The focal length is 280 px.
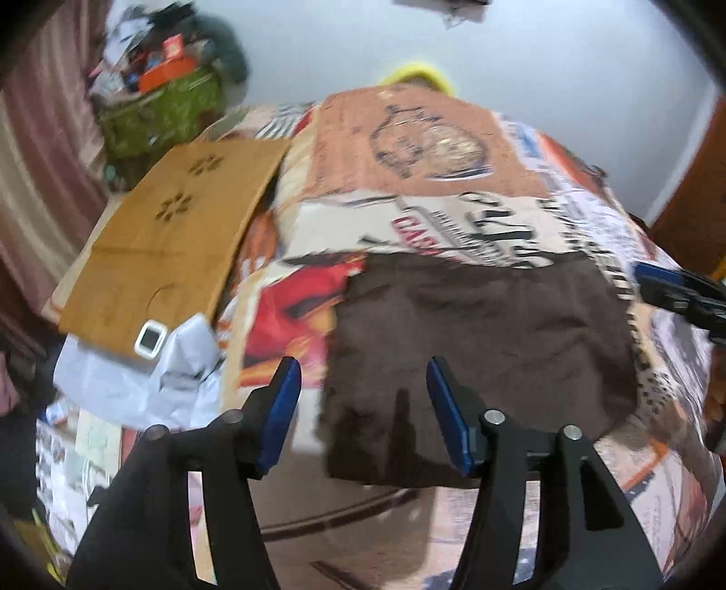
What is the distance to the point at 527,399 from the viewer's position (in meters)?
0.155

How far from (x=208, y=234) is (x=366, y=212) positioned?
9.07 inches

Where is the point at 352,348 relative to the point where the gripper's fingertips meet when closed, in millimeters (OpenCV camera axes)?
(-7, 0, 38)

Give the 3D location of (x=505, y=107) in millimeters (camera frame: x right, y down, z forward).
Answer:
(727, -952, 1065)

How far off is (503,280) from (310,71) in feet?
4.523

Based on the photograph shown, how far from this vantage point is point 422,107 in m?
0.492

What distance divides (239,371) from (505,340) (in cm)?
19.1

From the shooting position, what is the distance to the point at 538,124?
1.095m

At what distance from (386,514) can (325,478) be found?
4.7 cm

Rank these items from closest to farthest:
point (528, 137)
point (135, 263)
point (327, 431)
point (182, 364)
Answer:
point (327, 431)
point (182, 364)
point (135, 263)
point (528, 137)

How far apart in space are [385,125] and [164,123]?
1.020 meters

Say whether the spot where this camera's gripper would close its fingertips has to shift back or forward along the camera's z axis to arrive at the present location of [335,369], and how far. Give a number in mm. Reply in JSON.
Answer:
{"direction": "forward", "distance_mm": 27}

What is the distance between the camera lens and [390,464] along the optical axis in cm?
13.4

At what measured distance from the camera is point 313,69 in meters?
1.006

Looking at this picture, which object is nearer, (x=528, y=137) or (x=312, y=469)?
(x=312, y=469)

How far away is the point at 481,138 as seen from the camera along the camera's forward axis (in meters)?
0.472

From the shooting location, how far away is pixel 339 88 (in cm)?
109.6

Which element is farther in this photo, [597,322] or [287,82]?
[287,82]

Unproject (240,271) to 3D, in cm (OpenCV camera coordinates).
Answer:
(-17.7, -3.0, 37.1)

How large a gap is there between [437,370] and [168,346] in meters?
0.262

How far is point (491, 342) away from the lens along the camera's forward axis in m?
0.179

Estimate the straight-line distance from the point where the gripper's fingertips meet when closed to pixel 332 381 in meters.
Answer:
0.033

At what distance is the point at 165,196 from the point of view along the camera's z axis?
0.401 metres

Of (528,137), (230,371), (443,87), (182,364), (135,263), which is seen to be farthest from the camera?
(443,87)

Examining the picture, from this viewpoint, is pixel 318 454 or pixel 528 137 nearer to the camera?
pixel 318 454

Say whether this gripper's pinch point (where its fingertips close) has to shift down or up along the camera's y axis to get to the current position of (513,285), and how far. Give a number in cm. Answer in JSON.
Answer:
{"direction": "up", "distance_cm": 4.0}

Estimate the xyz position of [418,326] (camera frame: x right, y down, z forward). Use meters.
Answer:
(0.037, 0.023, 0.185)
